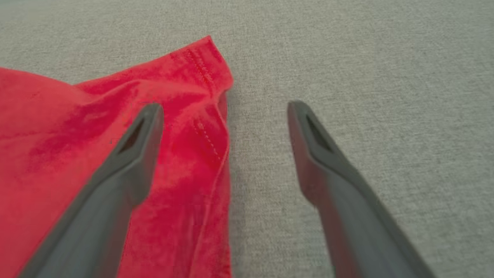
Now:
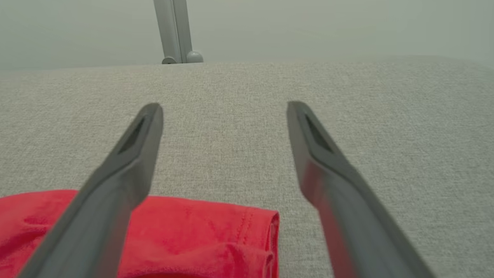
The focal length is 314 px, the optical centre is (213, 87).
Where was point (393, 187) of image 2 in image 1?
[405, 87]
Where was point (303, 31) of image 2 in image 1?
out of view
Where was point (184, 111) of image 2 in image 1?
[147, 27]
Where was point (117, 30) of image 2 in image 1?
out of view
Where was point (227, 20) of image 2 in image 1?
out of view
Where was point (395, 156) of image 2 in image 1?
[404, 52]
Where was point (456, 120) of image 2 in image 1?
[472, 9]
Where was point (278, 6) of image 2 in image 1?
out of view
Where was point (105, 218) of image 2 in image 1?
on the gripper
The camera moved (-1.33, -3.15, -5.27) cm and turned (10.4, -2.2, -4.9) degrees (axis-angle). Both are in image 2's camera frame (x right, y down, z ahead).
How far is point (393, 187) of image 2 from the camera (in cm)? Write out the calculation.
Match in image 1: (405, 87)
Lens distortion: small
Corrected for the turn = (405, 87) rotated by (-10.4, 2.2, 4.9) degrees = (423, 163)
Shift in x = 423 - 393 = 30 px
Pixels from centre = 423 - 213 = 210 px
Depth = (focal length * move right - pixels from centre * move ahead) / shift = (314 * (-1.33) - 210 * (-5.27)) / 30 = (-417.62 - (-1106.7)) / 30 = 689.08 / 30 = 23.0 cm
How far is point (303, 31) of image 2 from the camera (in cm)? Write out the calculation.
Match in image 1: out of view, so can't triangulate
Estimated depth ~ 71.3 cm
